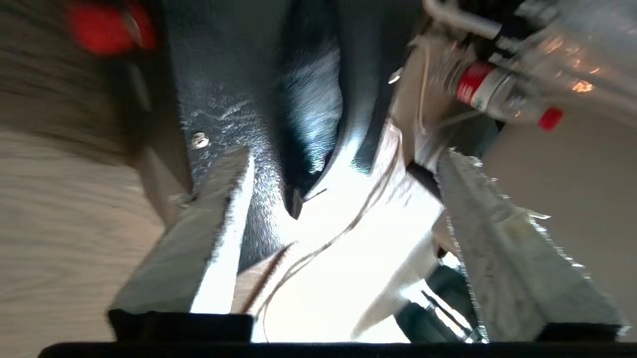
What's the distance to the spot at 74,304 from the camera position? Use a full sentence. From where the picture was taken, the spot at 74,304 is about 13.2 in away.
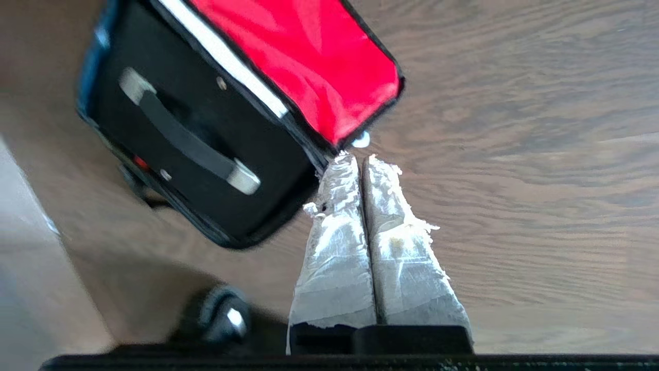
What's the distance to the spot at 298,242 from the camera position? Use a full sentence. From where the picture was taken, the spot at 298,242 is about 23.5 in away.
